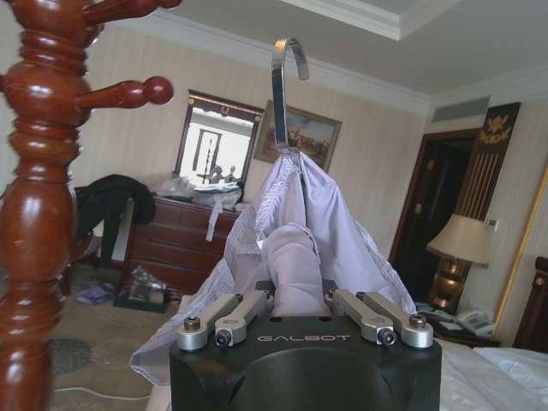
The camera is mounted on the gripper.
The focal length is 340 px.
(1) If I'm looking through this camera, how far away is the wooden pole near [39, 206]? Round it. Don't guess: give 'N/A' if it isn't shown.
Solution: 0.4 metres.
